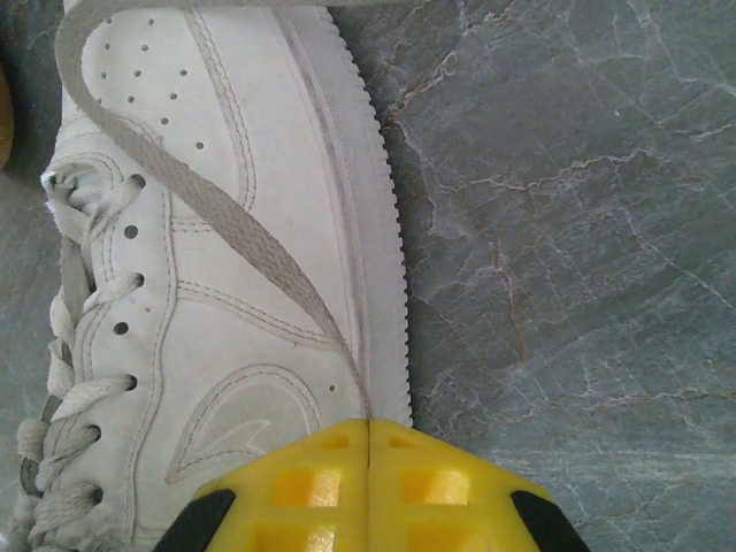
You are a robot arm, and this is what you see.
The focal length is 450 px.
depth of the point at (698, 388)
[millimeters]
124 millimeters
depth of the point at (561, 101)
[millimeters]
125 millimeters
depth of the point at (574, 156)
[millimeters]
127 millimeters
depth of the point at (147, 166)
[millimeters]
123 millimeters
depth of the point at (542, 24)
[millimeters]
124 millimeters
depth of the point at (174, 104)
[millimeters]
125 millimeters
